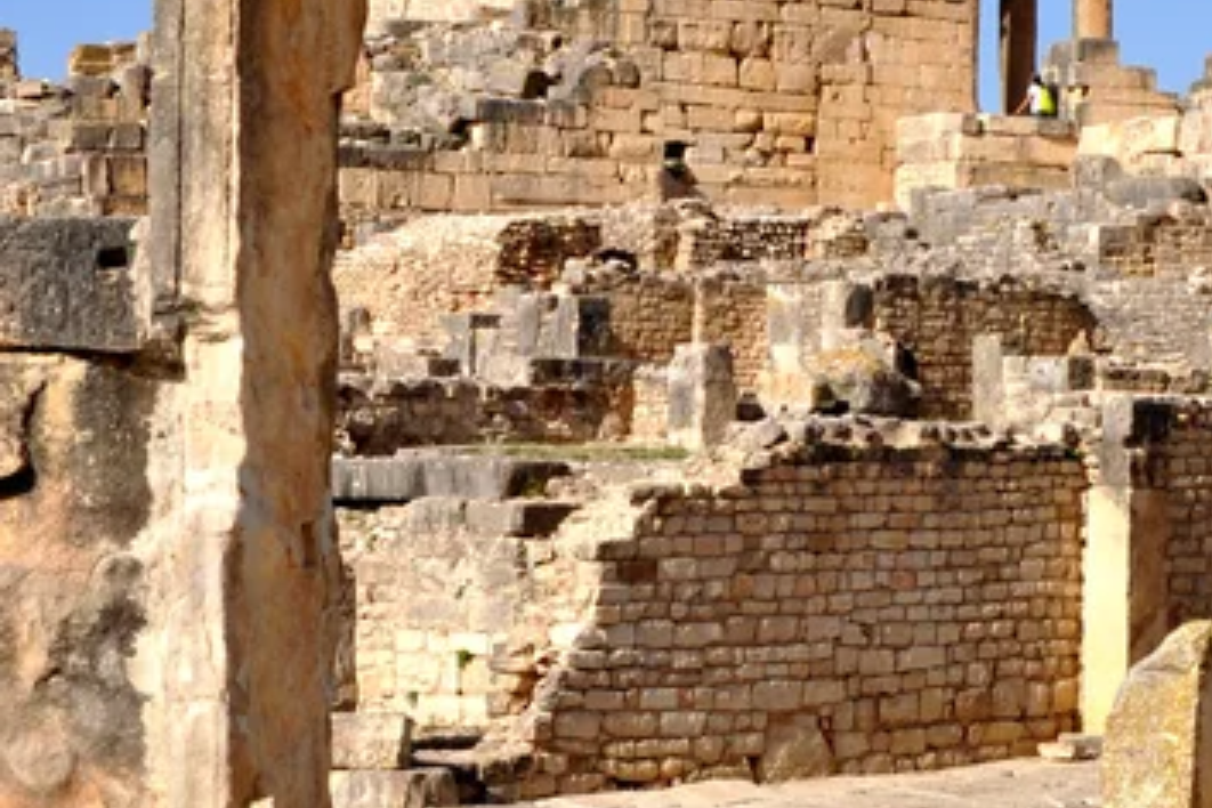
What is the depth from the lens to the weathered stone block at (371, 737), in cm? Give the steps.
Edge pixels: (330, 740), (412, 740)
Real size parallel to the image plane ≈ 31.8 cm
Size in the image = 412 - 330 = 82 px
Focal length ≈ 3850 px
Distance = focal length * real size / size in the image = 3850 * 31.8 / 82 = 1493.0 cm
